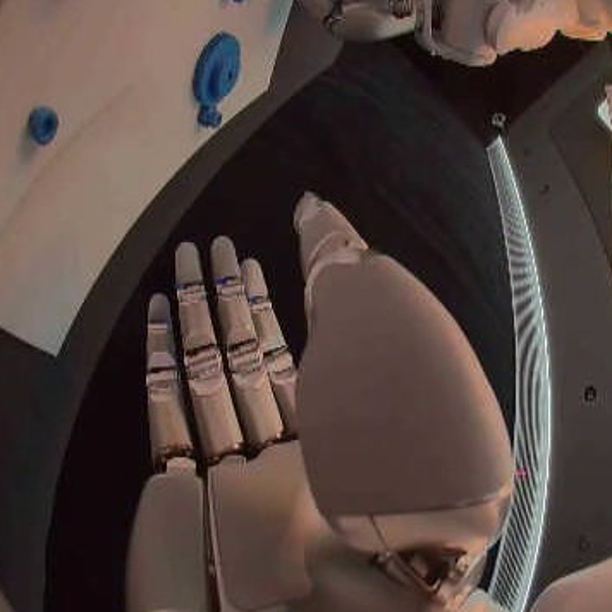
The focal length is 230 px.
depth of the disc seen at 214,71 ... 0.5 feet
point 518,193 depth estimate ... 4.4 feet
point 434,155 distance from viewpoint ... 4.1 feet
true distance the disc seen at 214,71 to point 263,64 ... 0.4 feet
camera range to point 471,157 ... 5.2 feet
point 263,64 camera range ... 0.8 feet
